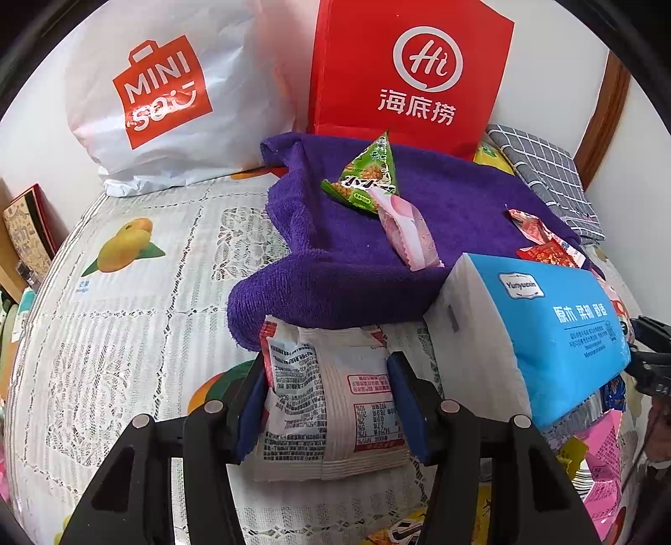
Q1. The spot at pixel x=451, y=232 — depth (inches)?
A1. 8 in

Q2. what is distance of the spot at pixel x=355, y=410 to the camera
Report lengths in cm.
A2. 9 cm

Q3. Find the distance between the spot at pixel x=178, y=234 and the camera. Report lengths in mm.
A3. 174 mm

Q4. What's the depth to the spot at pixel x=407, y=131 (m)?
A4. 0.25 m

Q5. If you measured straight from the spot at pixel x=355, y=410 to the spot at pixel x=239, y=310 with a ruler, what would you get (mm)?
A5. 68 mm

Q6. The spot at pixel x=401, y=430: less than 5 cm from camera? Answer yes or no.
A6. No

